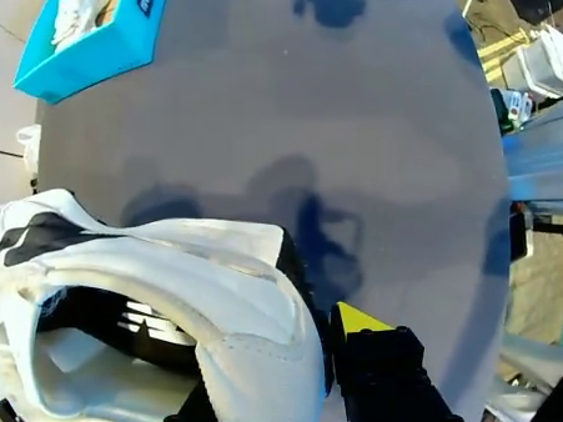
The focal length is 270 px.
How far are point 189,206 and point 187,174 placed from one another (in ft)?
0.161

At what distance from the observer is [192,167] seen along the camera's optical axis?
15.14 inches

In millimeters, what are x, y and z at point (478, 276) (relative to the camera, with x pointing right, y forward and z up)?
(349, 367, -123)

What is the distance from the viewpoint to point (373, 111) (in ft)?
1.220

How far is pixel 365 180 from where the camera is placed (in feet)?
1.229

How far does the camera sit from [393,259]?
37.4 cm

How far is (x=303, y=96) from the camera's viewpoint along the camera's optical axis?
37.6 centimetres

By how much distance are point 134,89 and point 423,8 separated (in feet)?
1.926

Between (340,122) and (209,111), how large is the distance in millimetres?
204

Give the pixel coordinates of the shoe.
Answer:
[169,260]

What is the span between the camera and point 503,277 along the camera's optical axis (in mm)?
364

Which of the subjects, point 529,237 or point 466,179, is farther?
point 529,237

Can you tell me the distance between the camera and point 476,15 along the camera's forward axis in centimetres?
106.6

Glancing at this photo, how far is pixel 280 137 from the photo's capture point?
0.379 meters

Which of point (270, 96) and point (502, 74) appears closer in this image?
point (270, 96)

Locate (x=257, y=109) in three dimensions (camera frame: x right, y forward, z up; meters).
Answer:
(-0.039, 0.379, 0.153)

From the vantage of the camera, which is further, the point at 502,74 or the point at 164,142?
the point at 502,74

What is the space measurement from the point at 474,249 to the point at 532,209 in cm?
59.2
